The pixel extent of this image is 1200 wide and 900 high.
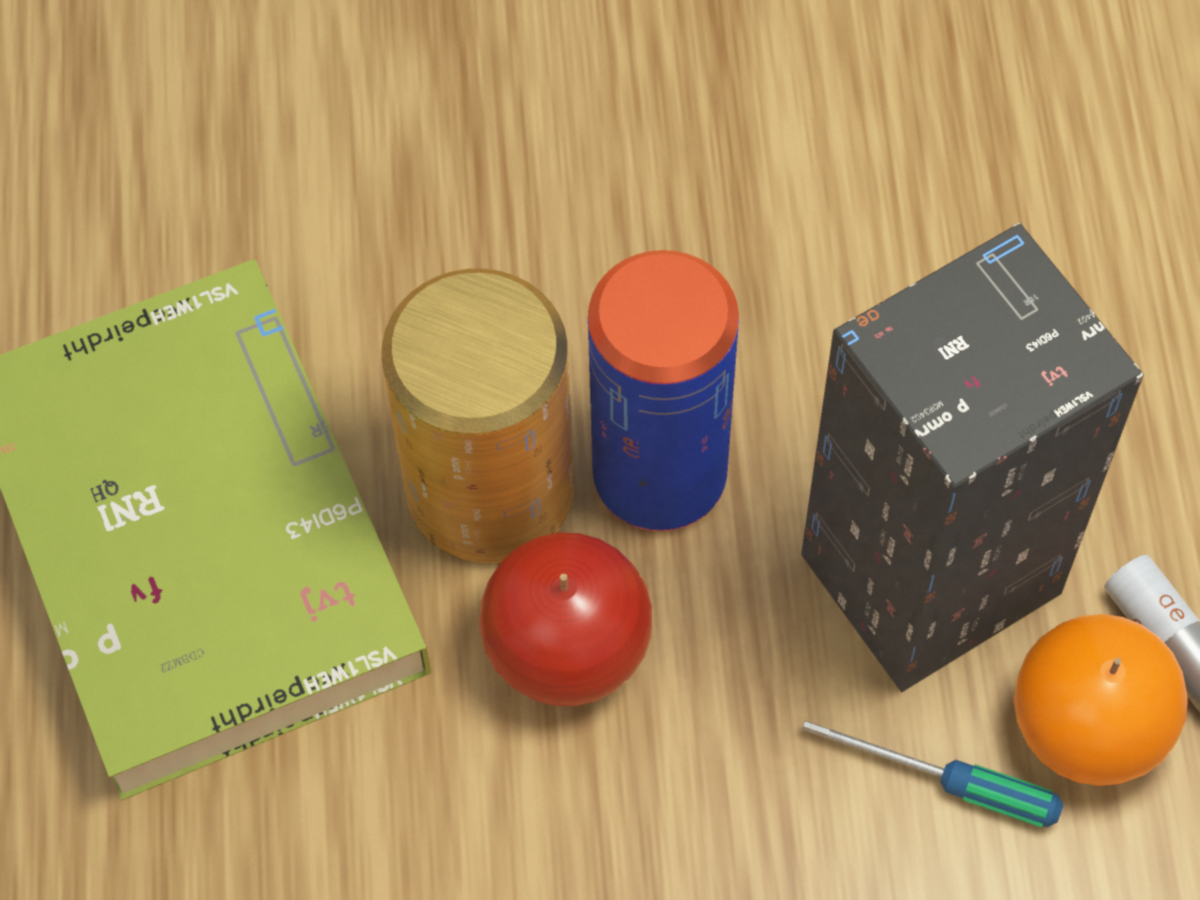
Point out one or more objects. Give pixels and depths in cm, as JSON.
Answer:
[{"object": "screwdriver", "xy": [970, 782], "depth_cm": 98.1}, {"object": "book", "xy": [196, 530], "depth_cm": 101.3}]

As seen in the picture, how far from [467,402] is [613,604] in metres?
0.097

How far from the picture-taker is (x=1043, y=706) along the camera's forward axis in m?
0.958

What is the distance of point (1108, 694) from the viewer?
94.9 cm

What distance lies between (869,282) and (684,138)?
10.2cm

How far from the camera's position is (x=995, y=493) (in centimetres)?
87.4

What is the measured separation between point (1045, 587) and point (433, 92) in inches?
13.29

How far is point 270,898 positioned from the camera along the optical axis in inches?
38.51

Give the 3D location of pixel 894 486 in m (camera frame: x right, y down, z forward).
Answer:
(0.099, 0.012, 0.895)

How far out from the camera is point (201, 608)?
3.277 feet

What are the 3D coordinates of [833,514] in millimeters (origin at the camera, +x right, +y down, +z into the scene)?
(85, 23, 971)

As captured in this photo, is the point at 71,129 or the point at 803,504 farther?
the point at 71,129

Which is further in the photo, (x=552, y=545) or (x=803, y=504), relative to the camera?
(x=803, y=504)

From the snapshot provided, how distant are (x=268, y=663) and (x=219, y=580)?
3.9 cm

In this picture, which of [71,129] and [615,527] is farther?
[71,129]

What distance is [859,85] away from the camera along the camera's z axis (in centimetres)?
113.0

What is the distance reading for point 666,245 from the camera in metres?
1.097

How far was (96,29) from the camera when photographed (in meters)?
1.146
